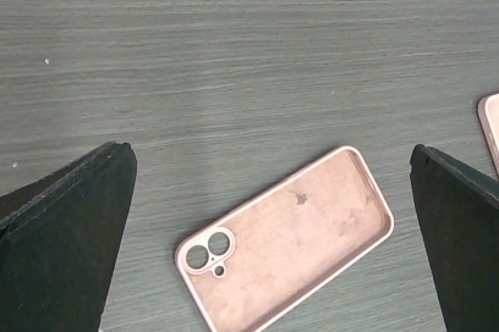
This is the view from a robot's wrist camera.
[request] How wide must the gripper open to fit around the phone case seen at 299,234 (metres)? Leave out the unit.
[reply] 0.082
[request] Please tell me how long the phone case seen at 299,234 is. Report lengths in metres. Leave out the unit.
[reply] 0.165
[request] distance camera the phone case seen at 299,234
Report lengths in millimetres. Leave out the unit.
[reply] 365
